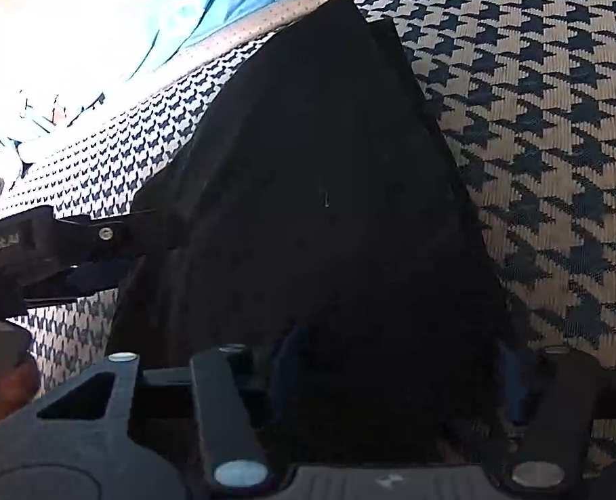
(1) Which is more close to camera, the spot at x=43, y=158 or the spot at x=28, y=381?
[A] the spot at x=43, y=158 [B] the spot at x=28, y=381
Solution: B
(2) What's the distance to the spot at x=175, y=402 from the camera position?
[A] 8.8 centimetres [B] 1.9 centimetres [C] 4.1 centimetres
Solution: A
(3) Guess how far the spot at x=144, y=76 is from the lens.
[A] 55.9 centimetres [B] 16.6 centimetres [C] 30.4 centimetres
Solution: A
(4) What's nearer the camera in this picture, the spot at x=209, y=377 or the spot at x=17, y=339?
[A] the spot at x=17, y=339 [B] the spot at x=209, y=377
Solution: B
(5) Distance of the spot at x=126, y=74 from the lens?
[A] 93.9 centimetres [B] 57.8 centimetres
Solution: B
(6) How distant is the spot at x=126, y=74 from the spot at x=175, y=402?
[A] 88.4 centimetres [B] 202.9 centimetres [C] 134.0 centimetres [D] 58.4 centimetres
Solution: D
(7) The spot at x=17, y=339 from the spot at x=209, y=377, distance?
[A] 30.2 centimetres [B] 19.0 centimetres
Solution: B
